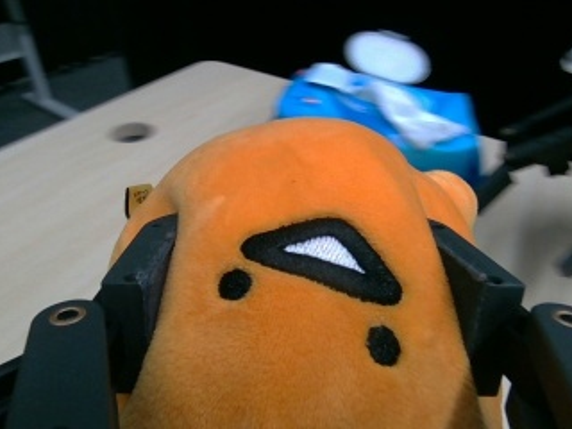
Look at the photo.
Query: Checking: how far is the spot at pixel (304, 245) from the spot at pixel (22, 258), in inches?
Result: around 11.8 in
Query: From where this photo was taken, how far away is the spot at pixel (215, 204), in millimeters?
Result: around 82 mm
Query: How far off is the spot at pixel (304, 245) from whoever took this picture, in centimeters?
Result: around 7.8 cm
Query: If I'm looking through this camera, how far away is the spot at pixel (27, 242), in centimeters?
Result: around 30.2 cm
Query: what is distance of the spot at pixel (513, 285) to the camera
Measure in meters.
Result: around 0.073 m
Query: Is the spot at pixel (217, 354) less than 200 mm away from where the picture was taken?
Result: yes
